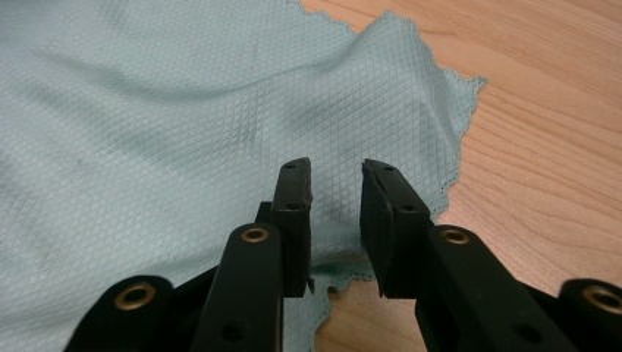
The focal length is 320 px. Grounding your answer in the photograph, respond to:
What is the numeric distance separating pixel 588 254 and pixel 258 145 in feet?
0.42

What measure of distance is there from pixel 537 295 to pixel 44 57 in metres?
0.20

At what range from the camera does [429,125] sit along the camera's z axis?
11.3cm

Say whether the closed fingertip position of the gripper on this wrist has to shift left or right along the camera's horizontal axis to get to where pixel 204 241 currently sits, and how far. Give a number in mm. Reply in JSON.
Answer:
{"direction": "left", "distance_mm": 42}

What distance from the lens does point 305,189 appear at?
0.08 metres

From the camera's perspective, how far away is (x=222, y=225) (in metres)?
0.10

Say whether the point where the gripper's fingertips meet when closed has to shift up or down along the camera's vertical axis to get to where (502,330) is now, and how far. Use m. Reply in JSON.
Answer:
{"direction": "down", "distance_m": 0.016}

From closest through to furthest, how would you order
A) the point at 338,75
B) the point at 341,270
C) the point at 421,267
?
the point at 421,267 < the point at 341,270 < the point at 338,75

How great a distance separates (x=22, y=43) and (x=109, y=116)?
3.09 inches

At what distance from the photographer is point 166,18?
0.525 feet

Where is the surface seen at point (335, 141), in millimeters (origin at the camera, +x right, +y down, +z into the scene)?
(9, -12, 114)

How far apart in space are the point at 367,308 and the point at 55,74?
0.17m

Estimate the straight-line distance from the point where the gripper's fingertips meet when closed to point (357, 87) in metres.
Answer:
0.04

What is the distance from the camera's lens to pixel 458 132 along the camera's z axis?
13.6 centimetres

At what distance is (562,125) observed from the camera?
13.8 centimetres

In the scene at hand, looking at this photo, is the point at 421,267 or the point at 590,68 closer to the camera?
the point at 421,267

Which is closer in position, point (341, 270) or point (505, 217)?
point (341, 270)

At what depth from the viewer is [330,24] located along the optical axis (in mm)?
158

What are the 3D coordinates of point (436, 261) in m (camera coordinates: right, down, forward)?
(0.025, 0.017, 0.064)

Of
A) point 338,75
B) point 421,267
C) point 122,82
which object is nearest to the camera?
point 421,267

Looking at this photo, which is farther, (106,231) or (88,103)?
(88,103)

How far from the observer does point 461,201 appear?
12.1 cm

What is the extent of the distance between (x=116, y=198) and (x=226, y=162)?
3.8 cm

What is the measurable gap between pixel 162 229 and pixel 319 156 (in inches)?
2.24

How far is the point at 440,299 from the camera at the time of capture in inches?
2.53

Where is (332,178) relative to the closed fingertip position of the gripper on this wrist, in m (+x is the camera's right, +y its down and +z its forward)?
(-0.001, -0.006, -0.005)

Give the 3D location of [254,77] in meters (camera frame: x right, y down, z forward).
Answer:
(-0.026, -0.045, 0.146)
